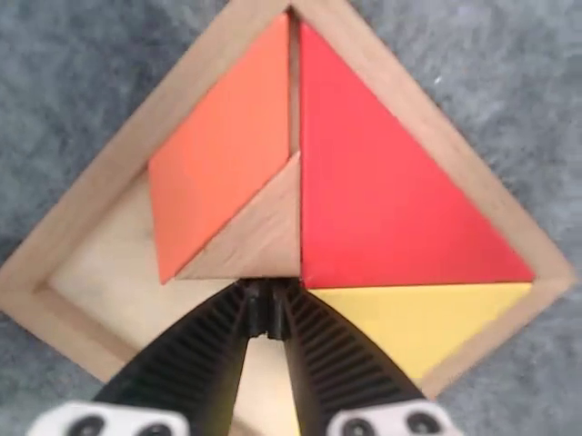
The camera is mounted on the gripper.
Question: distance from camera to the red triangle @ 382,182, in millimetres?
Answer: Approx. 110 mm

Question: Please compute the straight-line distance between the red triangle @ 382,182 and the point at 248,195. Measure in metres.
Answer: Approx. 0.036 m

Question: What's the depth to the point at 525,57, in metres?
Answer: Approx. 0.111 m

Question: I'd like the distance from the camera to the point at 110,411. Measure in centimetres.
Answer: Approx. 7.3 cm

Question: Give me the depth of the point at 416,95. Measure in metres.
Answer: Approx. 0.104 m

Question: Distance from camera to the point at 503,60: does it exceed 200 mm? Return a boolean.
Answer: False

